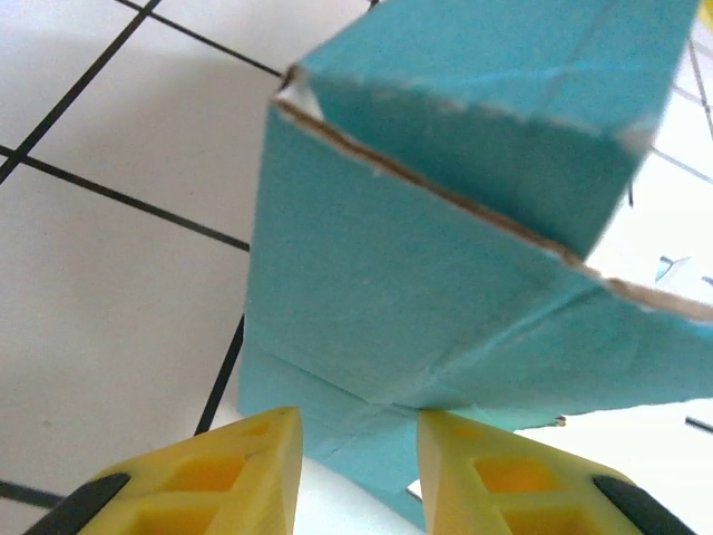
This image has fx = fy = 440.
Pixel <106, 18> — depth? 0.202 m
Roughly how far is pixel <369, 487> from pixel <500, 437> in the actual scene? 0.092 m
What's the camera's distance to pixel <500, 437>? 0.076 m
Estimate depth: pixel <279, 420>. 0.084 m
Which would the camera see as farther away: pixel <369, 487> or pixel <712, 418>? Pixel <712, 418>
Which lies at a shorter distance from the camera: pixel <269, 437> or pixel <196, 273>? Pixel <269, 437>
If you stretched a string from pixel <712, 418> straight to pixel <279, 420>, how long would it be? 0.252 m
